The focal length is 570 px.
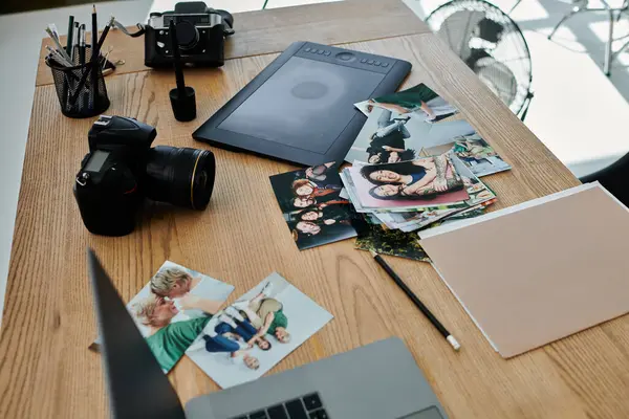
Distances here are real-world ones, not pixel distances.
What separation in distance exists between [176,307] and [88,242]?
0.20 metres

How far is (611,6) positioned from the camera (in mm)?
3002

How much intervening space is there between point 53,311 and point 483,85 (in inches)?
37.2

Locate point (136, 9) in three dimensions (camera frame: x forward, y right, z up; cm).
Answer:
(275, -86, 97)

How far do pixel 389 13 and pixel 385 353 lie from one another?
105 cm

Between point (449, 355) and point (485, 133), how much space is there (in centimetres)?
52

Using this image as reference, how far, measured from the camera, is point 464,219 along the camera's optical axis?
0.90 metres

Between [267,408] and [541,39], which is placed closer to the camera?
[267,408]

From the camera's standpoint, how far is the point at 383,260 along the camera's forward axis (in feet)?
2.74

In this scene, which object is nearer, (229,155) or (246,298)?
(246,298)

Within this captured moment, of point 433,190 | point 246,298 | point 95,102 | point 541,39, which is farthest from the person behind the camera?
point 541,39

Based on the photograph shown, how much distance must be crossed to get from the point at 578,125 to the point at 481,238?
1721 millimetres

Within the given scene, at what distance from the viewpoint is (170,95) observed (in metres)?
1.11

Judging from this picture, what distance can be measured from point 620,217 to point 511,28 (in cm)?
94

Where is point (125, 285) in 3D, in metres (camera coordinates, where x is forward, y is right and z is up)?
(0.81, -0.27, -0.11)

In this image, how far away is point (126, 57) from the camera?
52.5 inches

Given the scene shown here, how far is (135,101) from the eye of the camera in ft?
3.92

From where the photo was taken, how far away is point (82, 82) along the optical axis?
109 cm

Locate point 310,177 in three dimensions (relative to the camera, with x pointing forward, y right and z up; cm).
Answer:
(98, -1, 6)

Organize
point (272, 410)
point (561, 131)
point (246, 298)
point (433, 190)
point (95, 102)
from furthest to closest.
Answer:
point (561, 131), point (95, 102), point (433, 190), point (246, 298), point (272, 410)

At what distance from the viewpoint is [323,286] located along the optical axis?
81 centimetres

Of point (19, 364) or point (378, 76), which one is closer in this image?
point (19, 364)

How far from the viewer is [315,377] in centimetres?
70
